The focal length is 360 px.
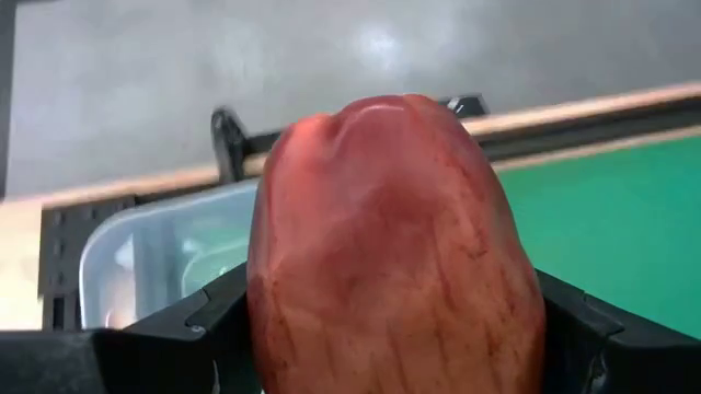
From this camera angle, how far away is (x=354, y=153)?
0.233 ft

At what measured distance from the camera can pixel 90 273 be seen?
8.77 inches

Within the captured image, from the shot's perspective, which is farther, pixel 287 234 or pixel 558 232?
pixel 558 232

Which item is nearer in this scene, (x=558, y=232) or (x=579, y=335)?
(x=579, y=335)

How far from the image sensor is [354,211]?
67 mm

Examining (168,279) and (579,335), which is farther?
(168,279)

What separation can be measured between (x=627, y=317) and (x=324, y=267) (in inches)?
2.13

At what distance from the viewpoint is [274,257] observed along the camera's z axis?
0.068m

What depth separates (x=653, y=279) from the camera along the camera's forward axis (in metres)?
0.262

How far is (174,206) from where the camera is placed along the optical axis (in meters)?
0.236

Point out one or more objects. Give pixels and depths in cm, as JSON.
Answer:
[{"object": "dark red round toy fruit", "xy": [389, 252], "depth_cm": 6.5}]

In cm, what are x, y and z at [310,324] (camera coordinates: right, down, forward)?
(-0.8, 2.2, 6.4)

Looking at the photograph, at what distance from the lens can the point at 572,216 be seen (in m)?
0.279

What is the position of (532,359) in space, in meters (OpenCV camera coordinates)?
(0.032, 0.029, 0.063)

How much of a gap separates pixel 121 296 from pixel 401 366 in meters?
0.248

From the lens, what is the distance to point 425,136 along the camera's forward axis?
70mm

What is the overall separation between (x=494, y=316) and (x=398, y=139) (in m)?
0.037

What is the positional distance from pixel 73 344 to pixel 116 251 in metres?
0.242
